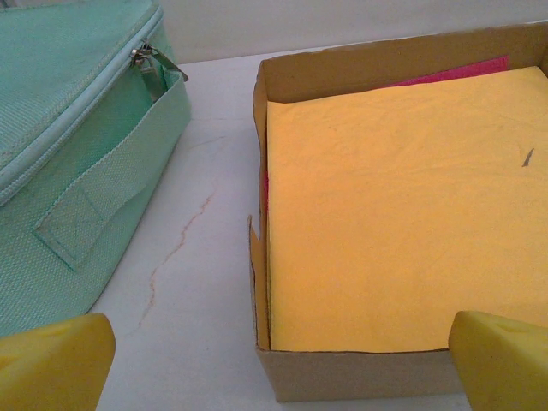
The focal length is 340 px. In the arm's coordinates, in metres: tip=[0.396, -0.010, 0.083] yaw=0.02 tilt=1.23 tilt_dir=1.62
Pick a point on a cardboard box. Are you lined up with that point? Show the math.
Cardboard box: pixel (353, 68)
Where the gripper would land if lowered vertically: (286, 356)
Error right in the picture ≈ 0.055 m
Error up in the picture ≈ 0.203 m
Picture right, in the arm's axes = (cos(yaw), sin(yaw)) = (cos(0.02), sin(0.02)) = (1.000, 0.020)
Picture up, in the arm's axes = (-sin(yaw), cos(yaw)) = (-0.020, 1.000)
Move = error right · picture right + error up · picture up = 0.055 · (1.000, 0.020) + 0.203 · (-0.020, 1.000) = (0.051, 0.204) m
Target = tip + move = (0.396, -0.010) + (0.051, 0.204) = (0.447, 0.194) m
Distance to move = √(0.051² + 0.204²) = 0.210 m
Lined up (within 0.02 m)? 0.210 ≥ 0.02, so no
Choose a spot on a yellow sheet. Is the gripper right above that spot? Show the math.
Yellow sheet: pixel (408, 209)
Where the gripper would land if lowered vertically: (286, 356)
Error right in the picture ≈ 0.066 m
Error up in the picture ≈ 0.084 m
Picture right, in the arm's axes = (cos(yaw), sin(yaw)) = (cos(0.02), sin(0.02)) = (1.000, 0.020)
Picture up, in the arm's axes = (-sin(yaw), cos(yaw)) = (-0.020, 1.000)
Move = error right · picture right + error up · picture up = 0.066 · (1.000, 0.020) + 0.084 · (-0.020, 1.000) = (0.064, 0.085) m
Target = tip + move = (0.396, -0.010) + (0.064, 0.085) = (0.460, 0.075) m
Distance to move = √(0.064² + 0.085²) = 0.106 m
Lined up (within 0.02 m)? 0.106 ≥ 0.02, so no
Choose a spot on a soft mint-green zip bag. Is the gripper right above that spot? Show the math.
Soft mint-green zip bag: pixel (96, 107)
Where the gripper would land if lowered vertically: (286, 356)
Error right in the picture ≈ -0.095 m
Error up in the picture ≈ 0.121 m
Picture right, in the arm's axes = (cos(yaw), sin(yaw)) = (cos(0.02), sin(0.02)) = (1.000, 0.020)
Picture up, in the arm's axes = (-sin(yaw), cos(yaw)) = (-0.020, 1.000)
Move = error right · picture right + error up · picture up = -0.095 · (1.000, 0.020) + 0.121 · (-0.020, 1.000) = (-0.097, 0.119) m
Target = tip + move = (0.396, -0.010) + (-0.097, 0.119) = (0.299, 0.109) m
Distance to move = √((-0.097)² + 0.119²) = 0.154 m
Lined up (within 0.02 m)? 0.154 ≥ 0.02, so no
